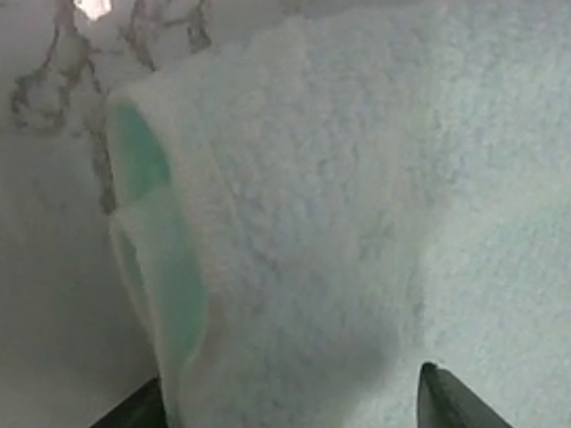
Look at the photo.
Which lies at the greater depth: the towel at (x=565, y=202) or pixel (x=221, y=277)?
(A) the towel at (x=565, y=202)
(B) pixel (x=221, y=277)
A
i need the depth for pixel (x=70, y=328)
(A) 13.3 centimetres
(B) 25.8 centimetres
A
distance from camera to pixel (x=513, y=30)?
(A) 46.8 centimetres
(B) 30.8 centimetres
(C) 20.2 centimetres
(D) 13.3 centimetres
D
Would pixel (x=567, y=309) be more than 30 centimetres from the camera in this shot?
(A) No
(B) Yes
A
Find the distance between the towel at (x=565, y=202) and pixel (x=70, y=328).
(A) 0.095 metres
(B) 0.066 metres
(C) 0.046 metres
A
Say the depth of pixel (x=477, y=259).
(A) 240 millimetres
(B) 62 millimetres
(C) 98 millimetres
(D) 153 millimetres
D
